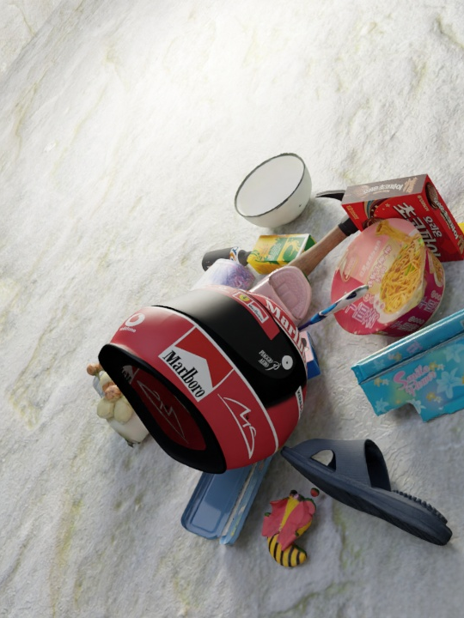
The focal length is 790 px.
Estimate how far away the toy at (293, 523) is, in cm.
103.1
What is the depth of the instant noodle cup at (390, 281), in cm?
113.9
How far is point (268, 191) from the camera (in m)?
1.42
